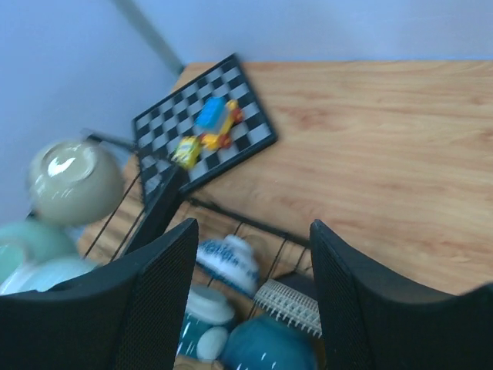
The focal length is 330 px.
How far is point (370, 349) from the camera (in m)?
0.063
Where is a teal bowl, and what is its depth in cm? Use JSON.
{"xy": [28, 240], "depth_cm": 36.0}
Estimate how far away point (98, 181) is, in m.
0.393
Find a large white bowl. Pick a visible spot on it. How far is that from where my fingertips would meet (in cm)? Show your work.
Where the fingertips would meet: at (253, 226), depth ≈ 14.9 cm
Large white bowl: at (75, 175), depth ≈ 37.8 cm
Ahead = object depth - fingertip depth = 37.8 - 14.9 = 22.9 cm
Right of the fingertips ≈ -21.3 cm
Down from the fingertips ≈ -2.8 cm
Total distance = sqrt(ahead^2 + right^2 + down^2) = sqrt(22.9^2 + (-21.3)^2 + (-2.8)^2) = 31.4 cm
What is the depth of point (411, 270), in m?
0.440
